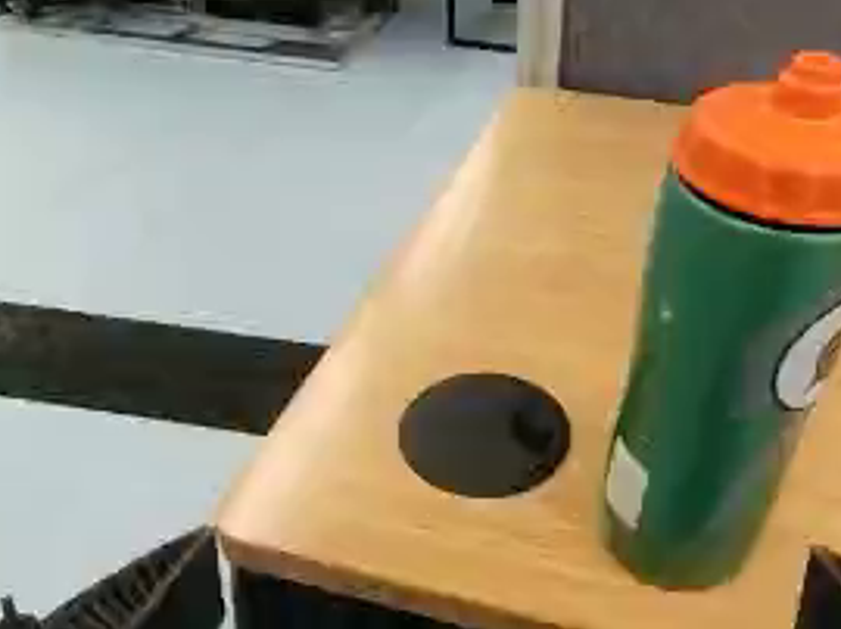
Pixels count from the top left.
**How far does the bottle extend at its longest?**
It's about 20.3 cm long.

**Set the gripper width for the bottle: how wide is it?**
Around 6.3 cm, I'd say.

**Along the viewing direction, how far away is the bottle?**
Approximately 23.2 cm.

